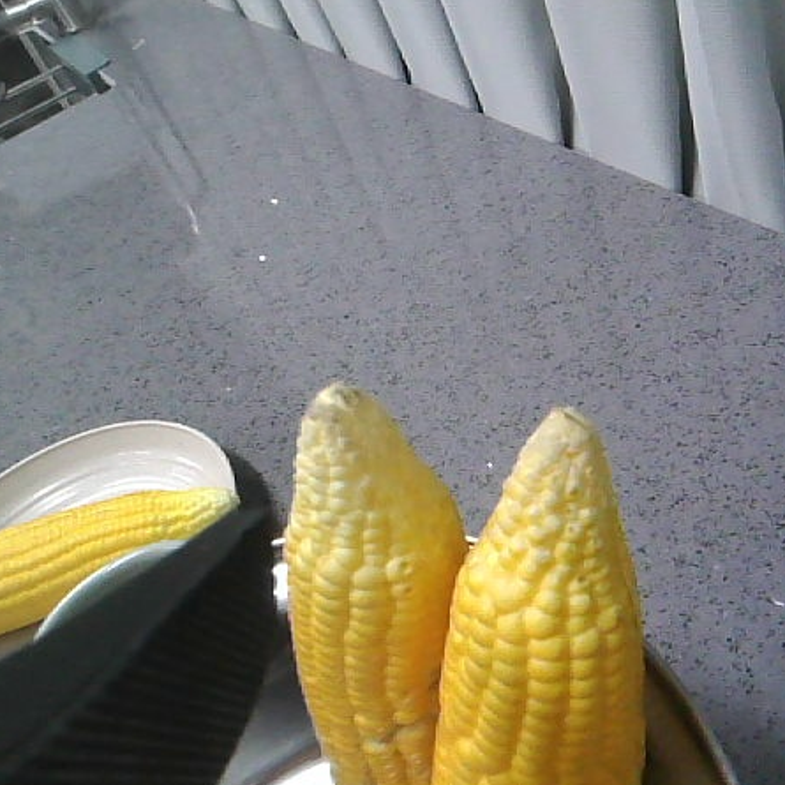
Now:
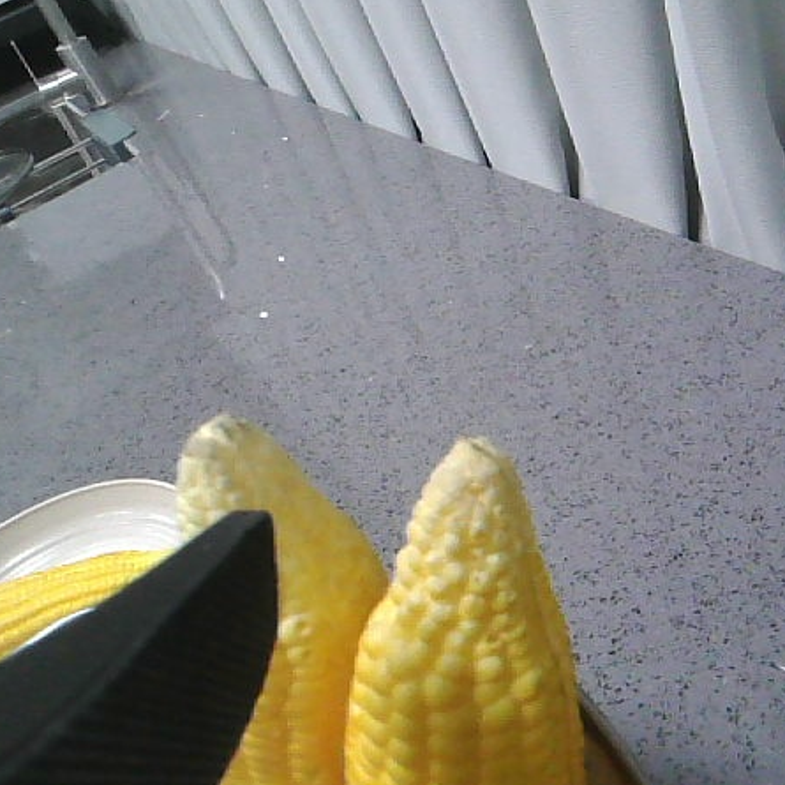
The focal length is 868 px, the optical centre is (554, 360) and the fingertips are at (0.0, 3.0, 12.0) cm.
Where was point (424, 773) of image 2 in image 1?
[523, 690]
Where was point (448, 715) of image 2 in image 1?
[545, 642]
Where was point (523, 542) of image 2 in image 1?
[607, 497]
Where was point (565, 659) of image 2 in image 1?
[635, 596]
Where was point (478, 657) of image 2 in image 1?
[571, 594]
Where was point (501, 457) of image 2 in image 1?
[588, 425]
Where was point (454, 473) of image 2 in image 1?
[552, 439]
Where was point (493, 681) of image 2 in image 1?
[582, 614]
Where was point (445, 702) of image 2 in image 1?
[542, 631]
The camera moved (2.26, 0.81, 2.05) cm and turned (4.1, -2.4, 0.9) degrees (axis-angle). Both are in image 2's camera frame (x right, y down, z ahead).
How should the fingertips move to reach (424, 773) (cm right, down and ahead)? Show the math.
In image 1: (523, 690)
Lens distortion: small
Corrected for the turn = (523, 690) rotated by (-4.1, 2.4, -0.9) degrees = (565, 763)
Parallax in x = 565 - 424 = 141 px
Pixels from centre = 565 - 554 = 11 px
Depth = (focal length · move right - pixels from centre · move ahead) / parallax = (868 · 2.26 - 11 · 2.05) / 141 = (1961.68 - 22.55) / 141 = 1939.13 / 141 = 13.8 cm
Right of the camera = (x - centre x) · depth / focal length = (424 - 554) · 13.8 / 868 = -2.1 cm
Down from the camera = (y - centre y) · depth / focal length = (773 - 360) · 13.8 / 868 = 6.6 cm
Offset = (right, down, depth) - fingertips = (-2.1, 6.6, 13.8) - (0.0, 3.0, 12.0) = (-2.1, 3.6, 1.8) cm
Between the fingers? no
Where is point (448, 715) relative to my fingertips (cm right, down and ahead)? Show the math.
In image 1: (545, 642)
Lens distortion: small
Corrected for the turn = (545, 642) rotated by (-4.1, 2.4, -0.9) degrees = (587, 712)
Parallax in x = 587 - 448 = 139 px
Pixels from centre = 587 - 554 = 33 px
Depth = (focal length · move right - pixels from centre · move ahead) / parallax = (868 · 2.26 - 33 · 2.05) / 139 = (1961.68 - 67.65) / 139 = 1894.03 / 139 = 13.6 cm
Right of the camera = (x - centre x) · depth / focal length = (448 - 554) · 13.6 / 868 = -1.7 cm
Down from the camera = (y - centre y) · depth / focal length = (715 - 360) · 13.6 / 868 = 5.6 cm
Offset = (right, down, depth) - fingertips = (-1.7, 5.6, 13.6) - (0.0, 3.0, 12.0) = (-1.7, 2.6, 1.6) cm
Between the fingers? no
